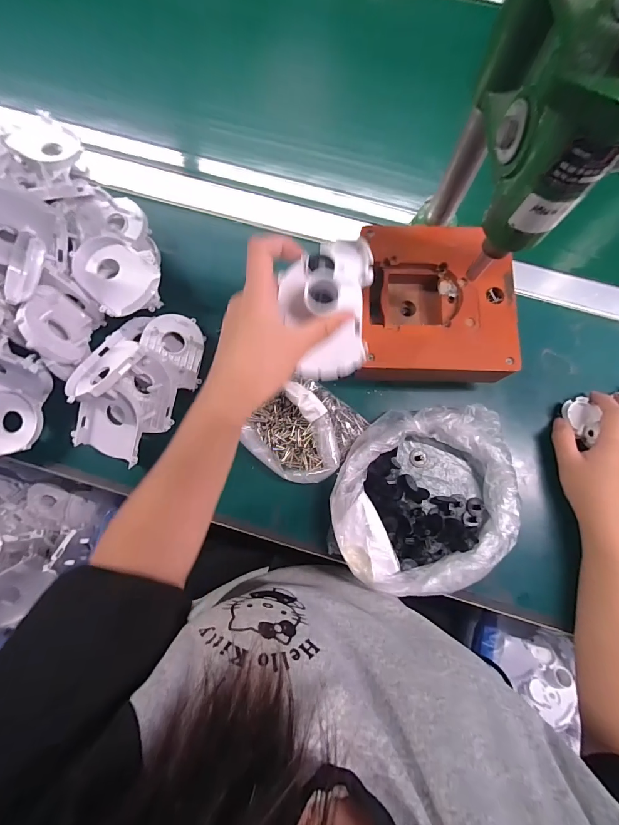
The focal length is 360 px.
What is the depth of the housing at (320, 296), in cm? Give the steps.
Edge pixels: (327, 243), (327, 381)
True size ~ 10.4 cm
Apparent size = 381 - 243 = 138 px
Distance from the camera = focal length * true size / apparent size = 360 * 10.4 / 138 = 27.1 cm
